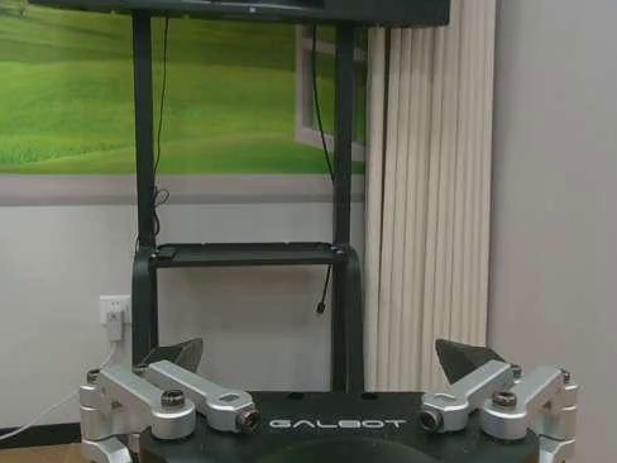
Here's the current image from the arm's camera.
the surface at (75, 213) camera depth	1.3 metres
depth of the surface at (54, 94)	1.3 metres
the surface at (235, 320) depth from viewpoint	1.5 metres
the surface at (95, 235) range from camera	1.3 metres
